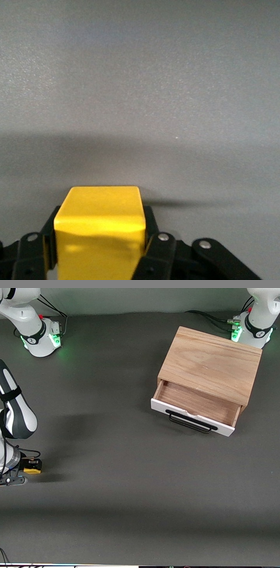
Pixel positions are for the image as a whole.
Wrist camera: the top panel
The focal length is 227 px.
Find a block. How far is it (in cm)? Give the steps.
Location: (98, 213)
Edges: (55, 233), (146, 233)
Apparent size = 146 − 55 = 91 px
Actual size ≈ 4.9 cm
Distance = focal length × actual size ÷ apparent size = 227 × 4.9 ÷ 91 = 12.2 cm
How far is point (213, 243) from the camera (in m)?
0.11
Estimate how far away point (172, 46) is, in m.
0.16
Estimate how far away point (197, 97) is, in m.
0.16
